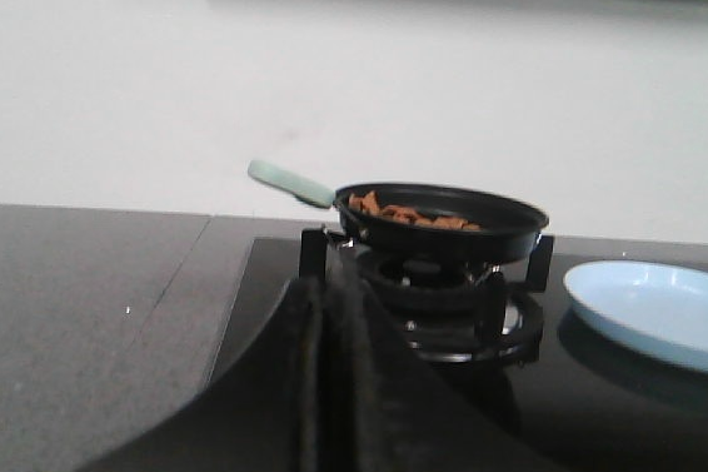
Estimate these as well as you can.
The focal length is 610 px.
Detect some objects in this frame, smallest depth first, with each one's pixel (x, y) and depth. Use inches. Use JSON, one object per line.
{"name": "brown food piece", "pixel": [403, 214], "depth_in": 19.5}
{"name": "black frying pan", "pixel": [490, 205], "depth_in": 20.8}

